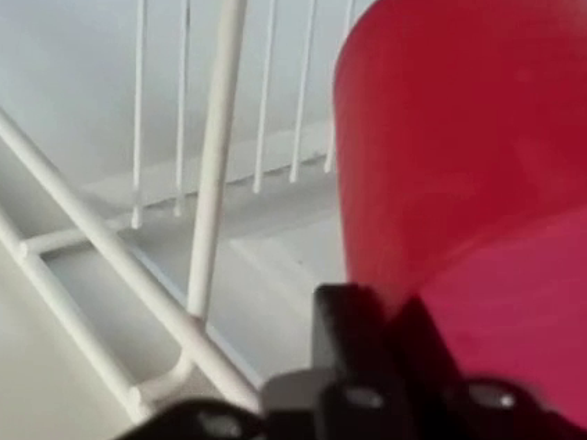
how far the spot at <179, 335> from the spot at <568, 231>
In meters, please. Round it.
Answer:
0.12
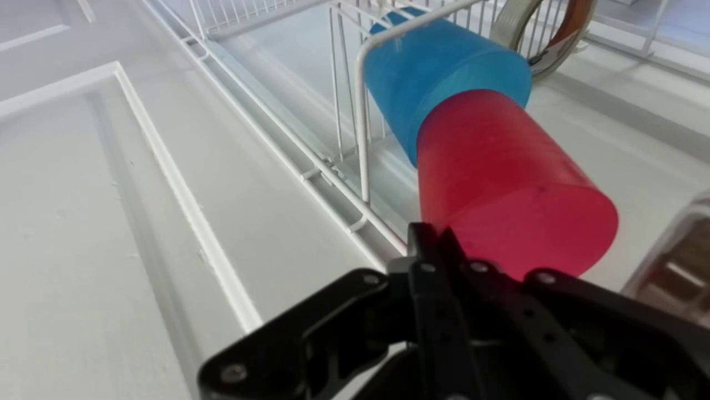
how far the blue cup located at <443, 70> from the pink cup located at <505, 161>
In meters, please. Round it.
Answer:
0.07
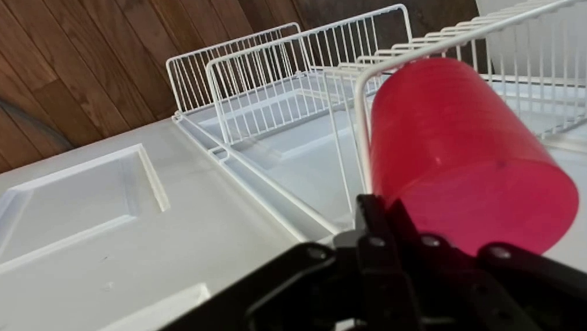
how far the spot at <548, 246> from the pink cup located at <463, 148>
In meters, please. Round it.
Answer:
0.06
